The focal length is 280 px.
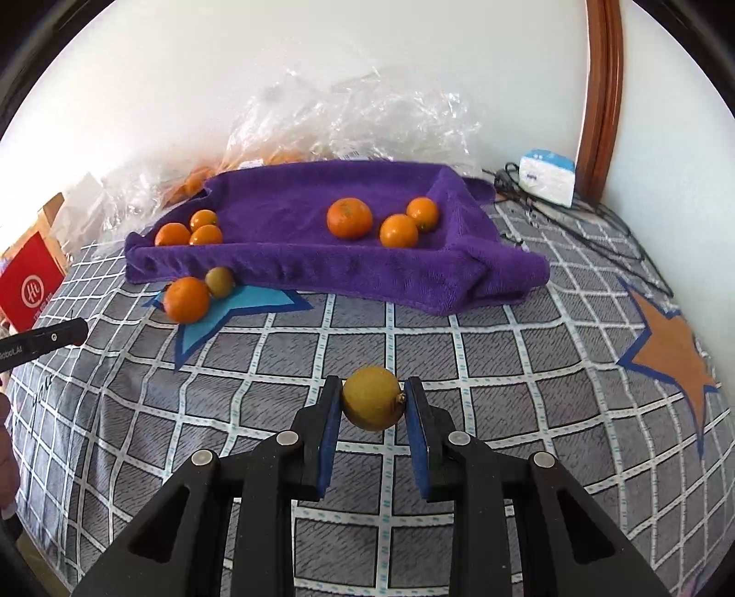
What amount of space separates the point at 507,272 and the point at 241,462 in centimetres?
17.4

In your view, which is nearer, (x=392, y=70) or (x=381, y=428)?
(x=381, y=428)

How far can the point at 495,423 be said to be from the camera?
132mm

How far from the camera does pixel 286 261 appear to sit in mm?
196

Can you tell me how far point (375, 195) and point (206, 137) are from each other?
16.52 inches

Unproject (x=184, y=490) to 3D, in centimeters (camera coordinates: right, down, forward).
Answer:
(-4.9, 4.7, 5.1)

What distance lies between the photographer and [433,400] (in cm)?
14.6

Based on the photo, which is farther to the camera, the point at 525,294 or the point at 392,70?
the point at 392,70

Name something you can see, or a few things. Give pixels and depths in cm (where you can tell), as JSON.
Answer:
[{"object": "small greenish-yellow fruit", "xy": [219, 281], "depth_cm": 20.0}, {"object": "small yellow fruit", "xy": [372, 404], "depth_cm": 10.3}, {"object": "red carton", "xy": [28, 285]}]

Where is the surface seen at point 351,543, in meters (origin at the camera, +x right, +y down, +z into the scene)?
(-0.009, 0.101, 0.094)

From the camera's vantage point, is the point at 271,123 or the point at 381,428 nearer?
the point at 381,428

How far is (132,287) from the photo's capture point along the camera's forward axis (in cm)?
22.7

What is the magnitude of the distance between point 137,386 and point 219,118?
1.704ft

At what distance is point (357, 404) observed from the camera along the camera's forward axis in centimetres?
10.4

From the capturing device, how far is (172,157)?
1.444 ft

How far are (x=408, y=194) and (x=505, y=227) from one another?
0.12 meters

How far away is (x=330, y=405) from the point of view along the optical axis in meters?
0.10

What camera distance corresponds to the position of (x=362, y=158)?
0.36 metres
